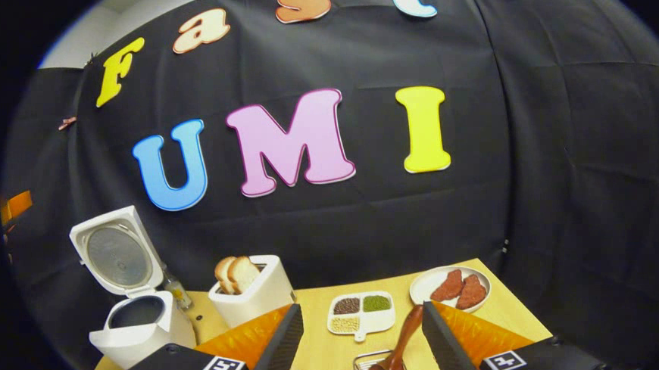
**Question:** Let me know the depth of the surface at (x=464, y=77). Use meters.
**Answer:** 0.640 m

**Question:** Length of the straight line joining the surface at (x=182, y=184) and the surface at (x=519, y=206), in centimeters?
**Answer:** 116.3 cm

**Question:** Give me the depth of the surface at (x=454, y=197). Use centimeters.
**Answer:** 68.9 cm

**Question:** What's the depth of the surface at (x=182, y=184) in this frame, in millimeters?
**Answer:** 725 mm

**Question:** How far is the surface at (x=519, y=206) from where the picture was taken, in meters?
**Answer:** 0.651 m

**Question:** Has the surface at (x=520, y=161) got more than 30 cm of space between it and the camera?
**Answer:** yep

